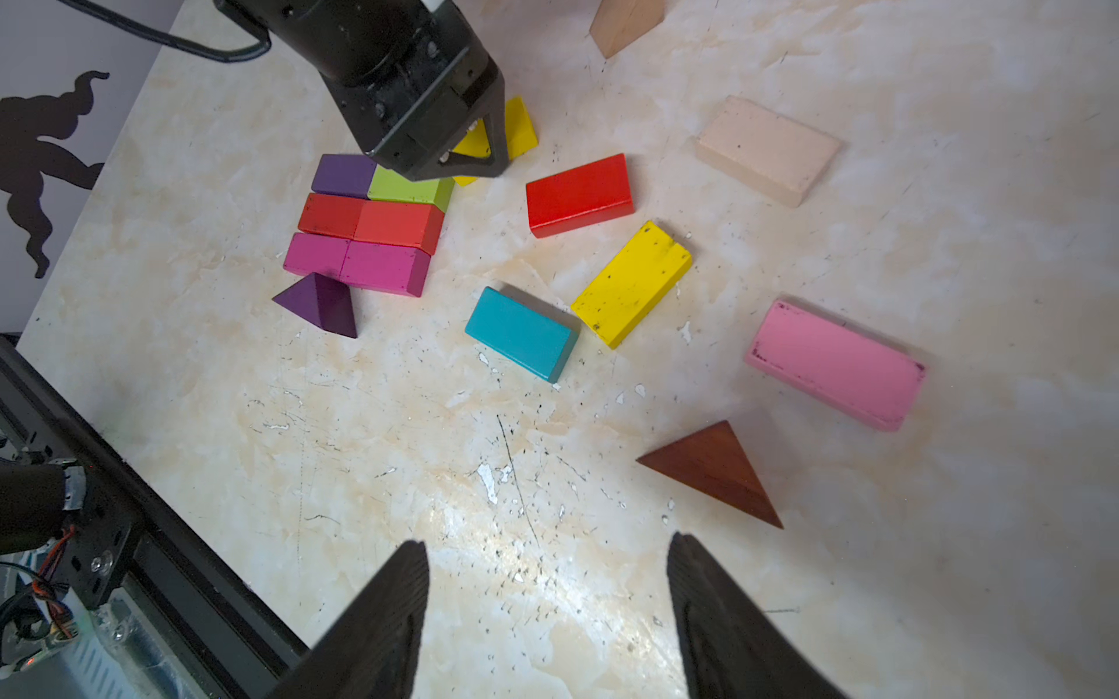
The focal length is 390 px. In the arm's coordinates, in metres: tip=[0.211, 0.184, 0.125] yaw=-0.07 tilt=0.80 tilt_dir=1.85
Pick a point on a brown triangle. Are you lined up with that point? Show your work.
Brown triangle: at (705, 459)
Spot straight below the gripper: (624, 506)
Error right in the image ≈ 0.041 m
Error up in the image ≈ 0.022 m
Image right, in the arm's axes = (cos(yaw), sin(yaw)) = (cos(-0.07), sin(-0.07)) = (0.998, -0.070)
Image up, in the arm's axes = (-sin(yaw), cos(yaw)) = (0.070, 0.998)
Move = error right × image right + error up × image up = 0.041 × (0.998, -0.070) + 0.022 × (0.070, 0.998) = (0.042, 0.019) m
Goal = tip + move = (0.211, 0.184) + (0.042, 0.019) = (0.253, 0.203) m
Length of the move = √(0.042² + 0.019²) = 0.046 m
Lined up (within 0.02 m)? 0.046 ≥ 0.02, so no
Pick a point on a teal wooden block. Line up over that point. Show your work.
Teal wooden block: at (507, 326)
Spot straight below the gripper: (624, 506)
Error right in the image ≈ -0.058 m
Error up in the image ≈ 0.089 m
Image right, in the arm's axes = (cos(yaw), sin(yaw)) = (cos(-0.07), sin(-0.07)) = (0.998, -0.070)
Image up, in the arm's axes = (-sin(yaw), cos(yaw)) = (0.070, 0.998)
Move = error right × image right + error up × image up = -0.058 × (0.998, -0.070) + 0.089 × (0.070, 0.998) = (-0.052, 0.093) m
Goal = tip + move = (0.211, 0.184) + (-0.052, 0.093) = (0.159, 0.277) m
Length of the move = √((-0.052)² + 0.093²) = 0.107 m
Already lined up (within 0.02 m)? 0.107 ≥ 0.02, so no
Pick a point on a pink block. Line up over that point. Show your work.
Pink block: at (857, 374)
Spot straight below the gripper: (624, 506)
Error right in the image ≈ 0.104 m
Error up in the image ≈ 0.054 m
Image right, in the arm's axes = (cos(yaw), sin(yaw)) = (cos(-0.07), sin(-0.07)) = (0.998, -0.070)
Image up, in the arm's axes = (-sin(yaw), cos(yaw)) = (0.070, 0.998)
Move = error right × image right + error up × image up = 0.104 × (0.998, -0.070) + 0.054 × (0.070, 0.998) = (0.108, 0.047) m
Goal = tip + move = (0.211, 0.184) + (0.108, 0.047) = (0.319, 0.231) m
Length of the move = √(0.108² + 0.047²) = 0.118 m
Already lined up (within 0.02 m)? 0.118 ≥ 0.02, so no
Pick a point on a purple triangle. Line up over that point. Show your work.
Purple triangle: at (316, 297)
Spot straight below the gripper: (624, 506)
Error right in the image ≈ -0.190 m
Error up in the image ≈ 0.116 m
Image right, in the arm's axes = (cos(yaw), sin(yaw)) = (cos(-0.07), sin(-0.07)) = (0.998, -0.070)
Image up, in the arm's axes = (-sin(yaw), cos(yaw)) = (0.070, 0.998)
Move = error right × image right + error up × image up = -0.190 × (0.998, -0.070) + 0.116 × (0.070, 0.998) = (-0.182, 0.129) m
Goal = tip + move = (0.211, 0.184) + (-0.182, 0.129) = (0.029, 0.313) m
Length of the move = √((-0.182)² + 0.129²) = 0.223 m
Already lined up (within 0.02 m)? 0.223 ≥ 0.02, so no
